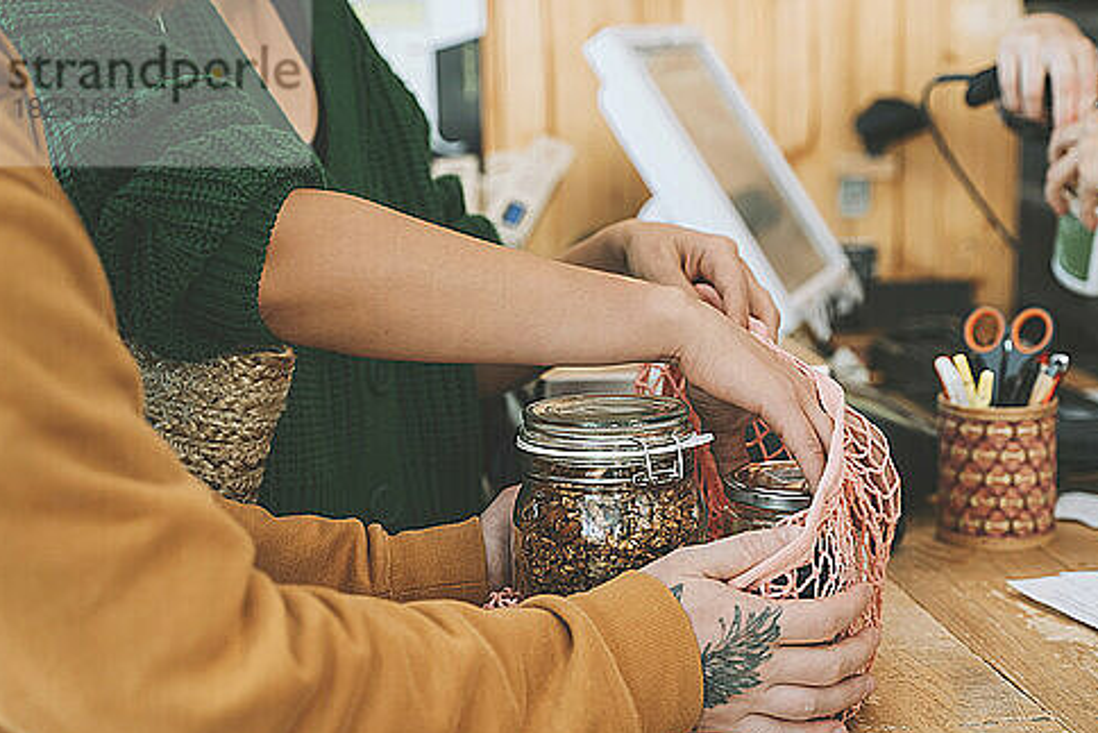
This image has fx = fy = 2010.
> between the pink mesh net bag @ column 831, row 514 and the computer monitor @ column 718, row 166 which is further from camera
the computer monitor
> Tell me the actual length of the computer monitor @ column 718, row 166. A rough figure will do. Write numbers in words.
thirty-nine centimetres
